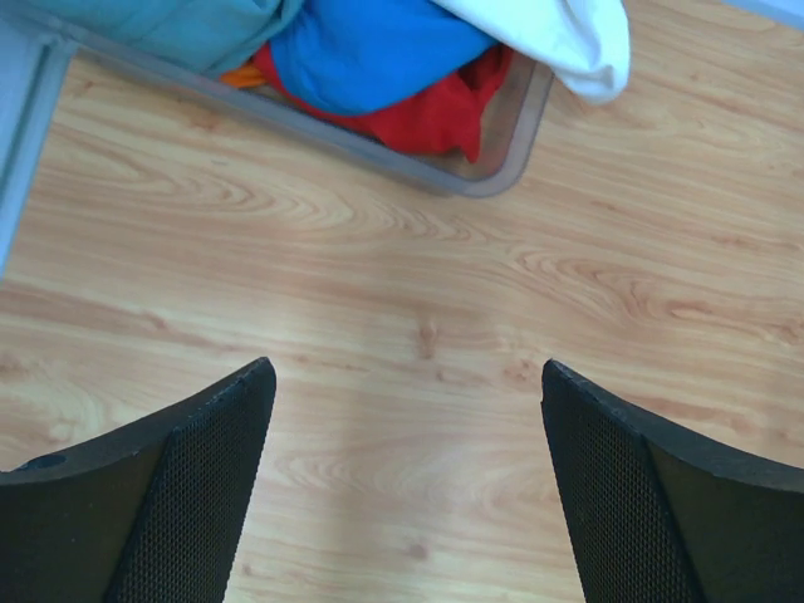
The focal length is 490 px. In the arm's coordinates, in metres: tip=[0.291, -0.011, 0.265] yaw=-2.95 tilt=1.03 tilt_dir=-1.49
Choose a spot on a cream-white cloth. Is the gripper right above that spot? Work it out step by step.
Cream-white cloth: at (575, 37)
Where the gripper would land: (349, 379)
Offset right in the image ≈ 0.143 m
Offset up in the image ≈ 0.237 m
Image right, in the arm's axes = (cos(yaw), sin(yaw)) = (cos(-2.95), sin(-2.95)) = (-0.982, -0.190)
Image up, in the arm's axes = (-sin(yaw), cos(yaw)) = (0.190, -0.982)
Move = offset right × image right + offset up × image up = 0.143 × (-0.982, -0.190) + 0.237 × (0.190, -0.982) = (-0.095, -0.260) m
Goal = tip + move = (0.291, -0.011) + (-0.095, -0.260) = (0.196, -0.271) m
Distance to move = √((-0.095)² + (-0.260)²) = 0.277 m
Lined up (within 0.02 m)? 0.277 ≥ 0.02, so no
